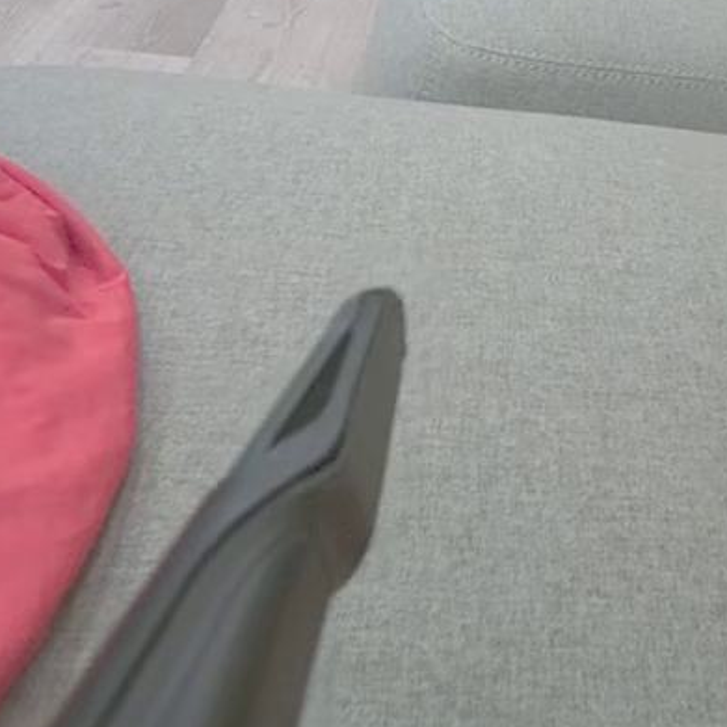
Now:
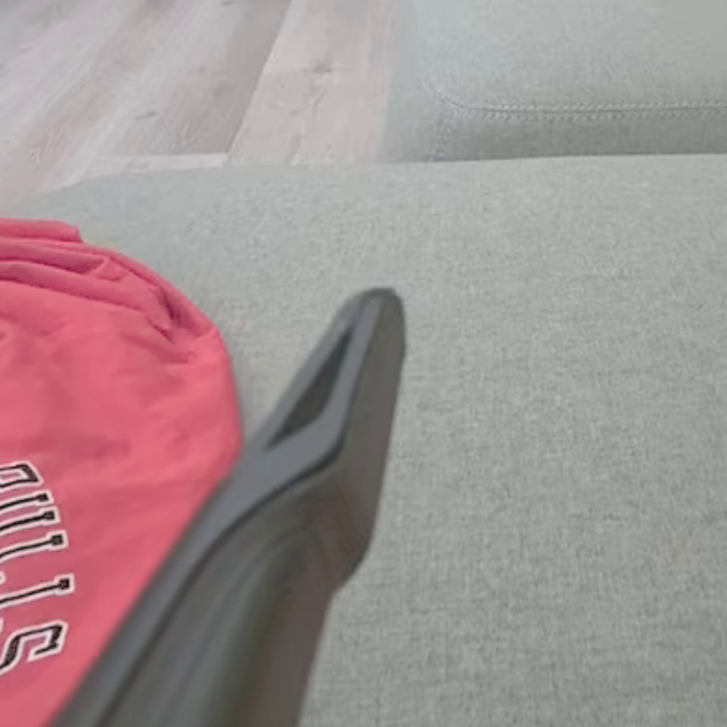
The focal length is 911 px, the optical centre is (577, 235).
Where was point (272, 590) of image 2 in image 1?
on the gripper
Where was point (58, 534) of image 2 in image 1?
out of view
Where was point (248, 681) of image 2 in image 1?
on the gripper
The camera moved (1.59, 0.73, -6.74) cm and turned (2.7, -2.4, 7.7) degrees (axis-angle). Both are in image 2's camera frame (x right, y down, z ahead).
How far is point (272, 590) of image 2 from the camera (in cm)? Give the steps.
Match in image 1: it moves with the camera, so can't triangulate
Depth ≈ 7.0 cm
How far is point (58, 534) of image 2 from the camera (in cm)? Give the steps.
Match in image 1: out of view, so can't triangulate
Depth ≈ 24.4 cm
